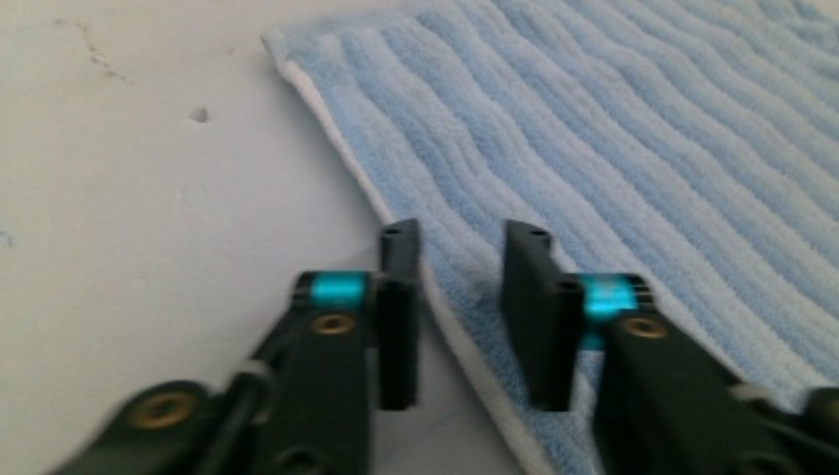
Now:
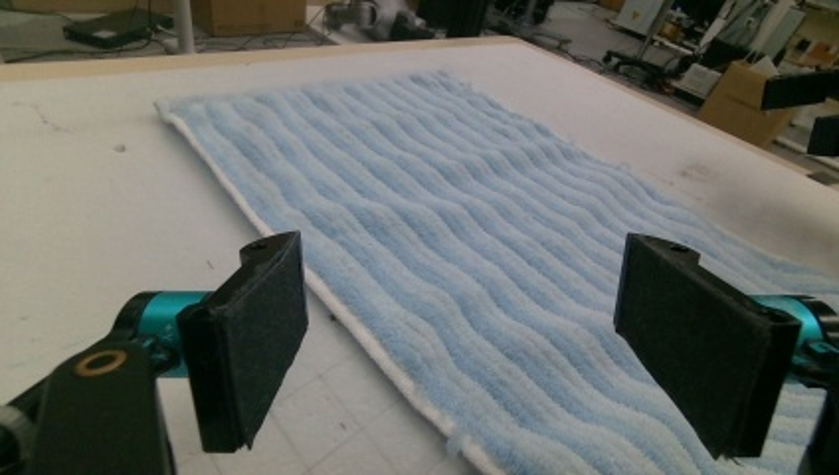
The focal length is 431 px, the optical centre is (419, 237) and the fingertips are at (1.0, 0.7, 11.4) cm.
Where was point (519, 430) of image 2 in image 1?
out of view
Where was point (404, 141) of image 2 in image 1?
[676, 109]
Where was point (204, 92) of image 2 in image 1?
[337, 8]
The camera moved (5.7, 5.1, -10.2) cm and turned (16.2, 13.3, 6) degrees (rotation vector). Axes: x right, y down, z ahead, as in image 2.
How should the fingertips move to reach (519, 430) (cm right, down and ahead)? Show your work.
In image 1: out of view, so can't triangulate
Depth ≈ 15.2 cm
Right of the camera = (x - centre x) · depth / focal length = (519 - 419) · 15.2 / 431 = 3.5 cm
Down from the camera = (y - centre y) · depth / focal length = (430 - 237) · 15.2 / 431 = 6.8 cm
From the fingertips = (right, down, depth) - fingertips = (3.5, 6.8, 15.2) - (1.0, 0.7, 11.4) = (2.5, 6.1, 3.8) cm
Between the fingers? no
